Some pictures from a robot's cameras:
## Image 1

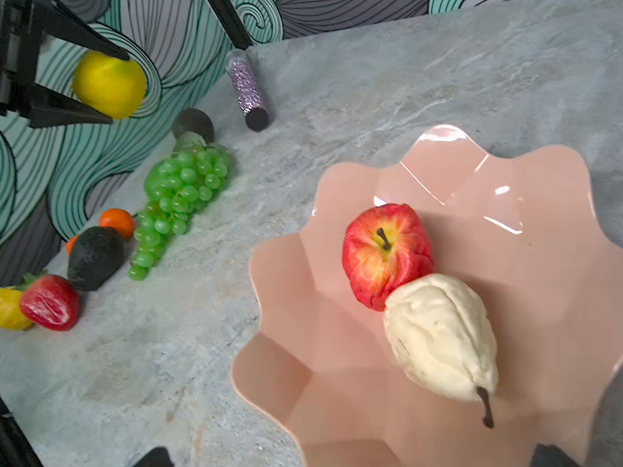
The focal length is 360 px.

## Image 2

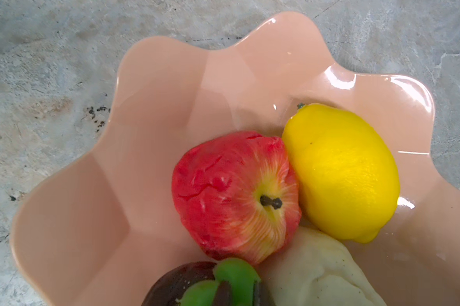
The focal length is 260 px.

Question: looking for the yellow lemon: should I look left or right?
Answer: right

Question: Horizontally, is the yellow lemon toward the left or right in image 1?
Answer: left

